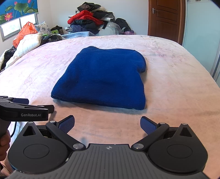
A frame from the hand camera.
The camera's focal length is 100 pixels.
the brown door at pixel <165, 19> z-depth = 157.1 centimeters.
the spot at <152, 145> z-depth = 5.4 centimeters.
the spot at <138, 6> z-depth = 156.9 centimeters.
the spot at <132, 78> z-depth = 20.8 centimeters.
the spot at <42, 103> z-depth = 22.2 centimeters.
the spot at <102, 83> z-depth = 22.4 centimeters.
